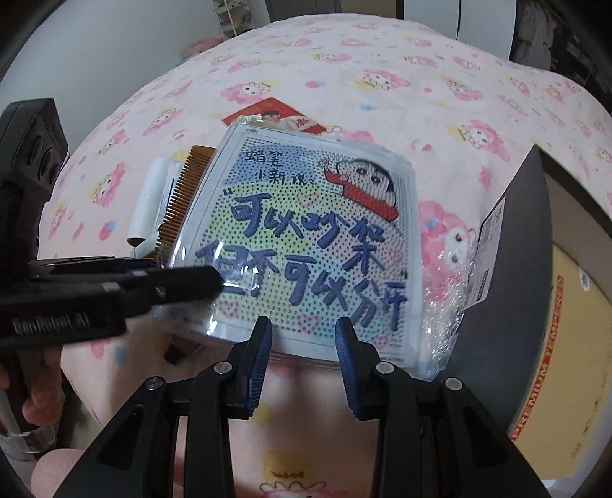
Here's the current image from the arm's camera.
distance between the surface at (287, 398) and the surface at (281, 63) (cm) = 57
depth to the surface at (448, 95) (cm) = 26
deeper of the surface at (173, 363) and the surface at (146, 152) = surface at (146, 152)
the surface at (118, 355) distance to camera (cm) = 17
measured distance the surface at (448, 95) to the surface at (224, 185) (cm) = 38
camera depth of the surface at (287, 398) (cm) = 14
